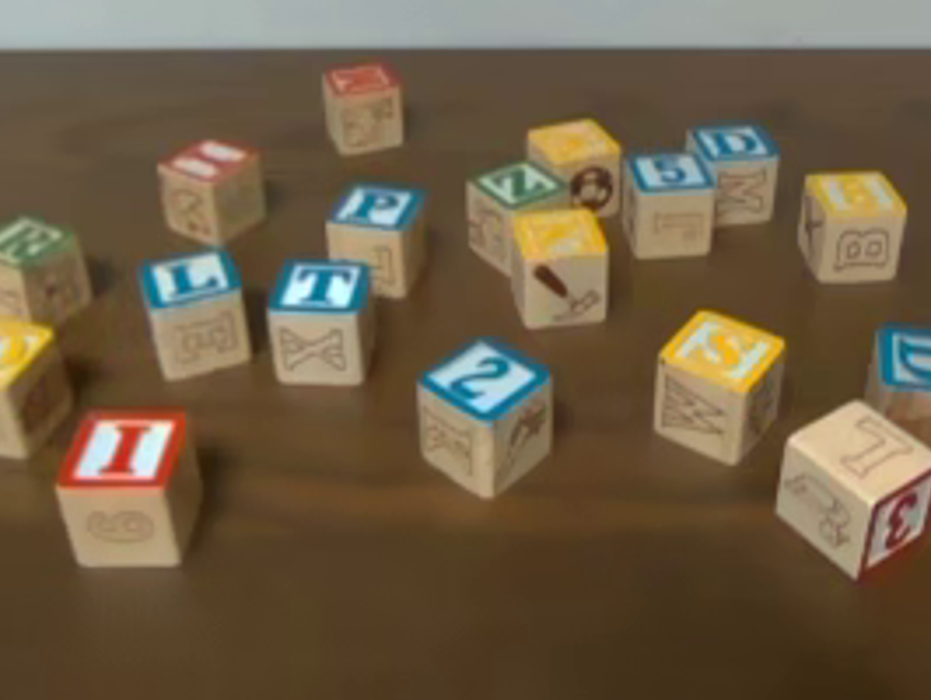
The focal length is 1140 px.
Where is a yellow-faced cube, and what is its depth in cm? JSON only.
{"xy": [722, 355], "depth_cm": 34.5}
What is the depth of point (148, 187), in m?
0.503
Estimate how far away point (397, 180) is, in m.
0.502
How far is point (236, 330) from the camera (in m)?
0.386
